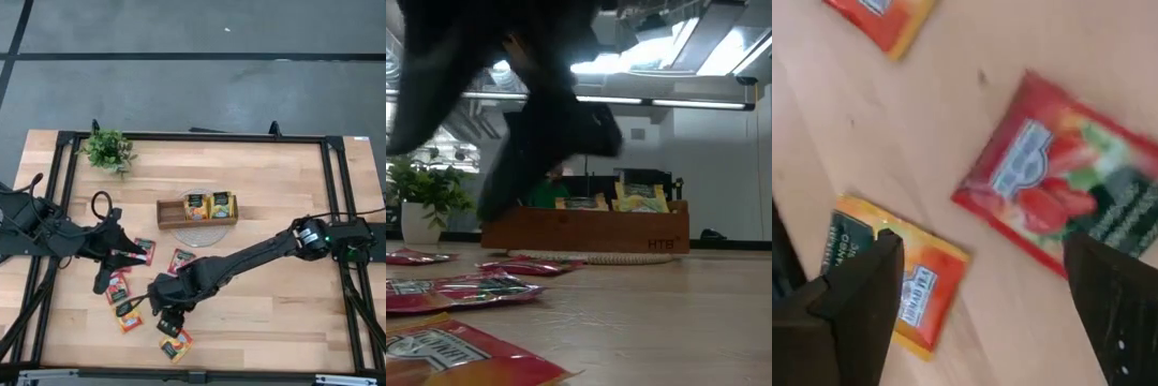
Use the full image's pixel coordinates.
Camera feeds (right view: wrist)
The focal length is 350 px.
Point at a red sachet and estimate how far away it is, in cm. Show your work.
Pixel: (1078, 188)
Opposite edges: (990, 137), (1157, 236)
Apparent size = sqrt((1157 - 990)^2 + (236 - 137)^2) = 194 px
Actual size ≈ 7.6 cm
Distance from the camera = focal length * actual size / apparent size = 350 * 7.6 / 194 = 13.7 cm
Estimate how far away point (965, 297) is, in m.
0.169
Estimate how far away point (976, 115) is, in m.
0.151
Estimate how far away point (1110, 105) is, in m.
0.131
